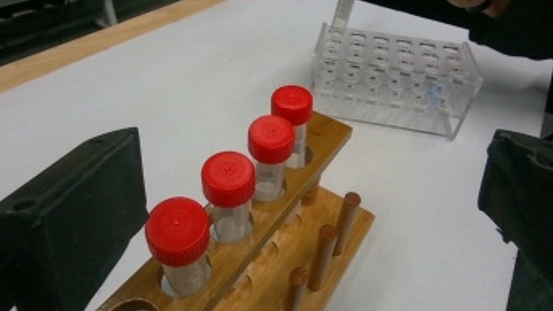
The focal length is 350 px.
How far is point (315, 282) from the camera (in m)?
0.212
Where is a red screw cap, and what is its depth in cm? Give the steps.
Location: (292, 97)
Edge pixels: (271, 105), (311, 105)
Span in the image = 311 - 271 = 40 px
True span ≈ 2.0 cm
Distance = focal length × true span / span in the image = 350 × 2.0 / 40 = 17.5 cm
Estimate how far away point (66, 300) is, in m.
0.062
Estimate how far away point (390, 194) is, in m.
0.300
